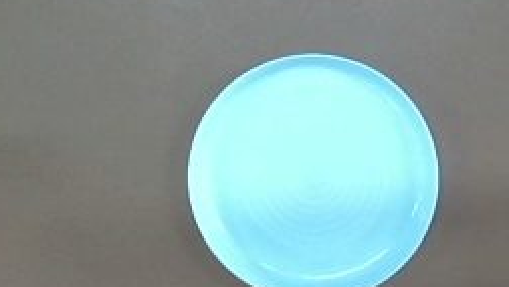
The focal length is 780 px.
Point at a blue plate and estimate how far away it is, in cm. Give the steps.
Location: (312, 160)
Opposite edges: (202, 233), (424, 122)
Size in the image = √((424 − 202)² + (233 − 122)²) = 248 px
Physical size ≈ 18.5 cm
Distance = focal length × physical size / size in the image = 780 × 18.5 / 248 = 58.2 cm
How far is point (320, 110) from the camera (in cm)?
58.1
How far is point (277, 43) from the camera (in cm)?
57.1
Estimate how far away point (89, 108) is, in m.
0.581
